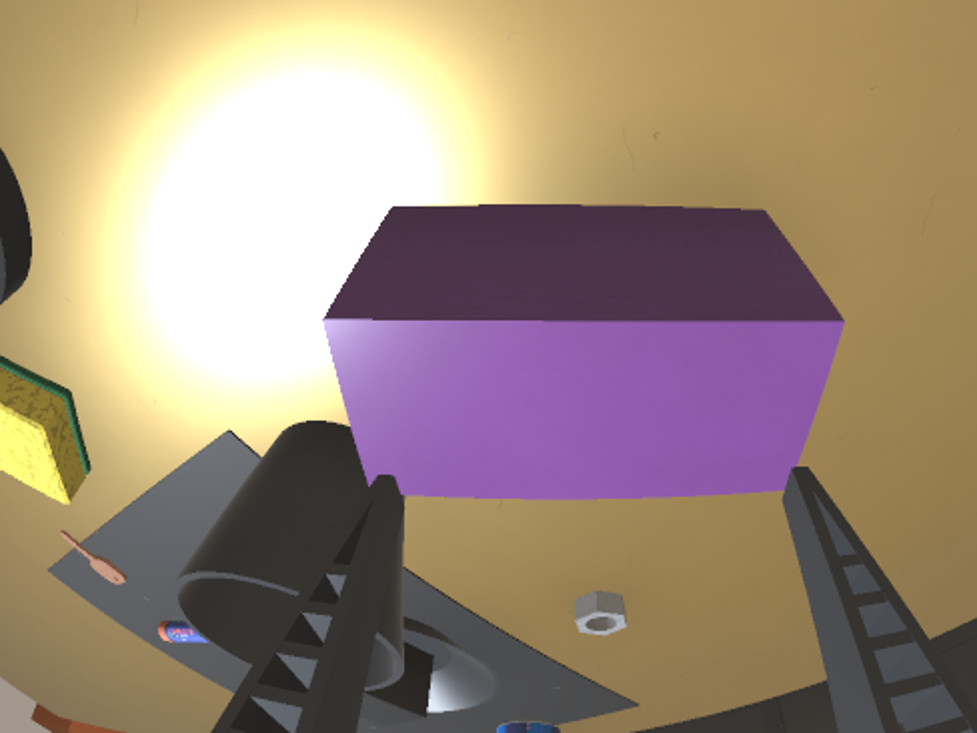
[INFO] nearest fingertip candidate the key near column 99, row 563 vs the sponge near column 11, row 417: the sponge
[INFO] tool-frame up/down offset to the block near column 581, row 351: 0.019 m up
[INFO] the nut distance from lens: 0.284 m
[INFO] delta to the cup (gripper frame): 0.093 m to the left, 0.052 m down, 0.016 m forward
[INFO] range to the spot at pixel column 197, row 325 from gripper tips: 0.173 m
[INFO] left/right shift for the nut: 0.008 m to the right
[INFO] tool-frame planar TCP move to the spot at pixel column 485, row 263: 0.026 m to the left, 0.027 m up
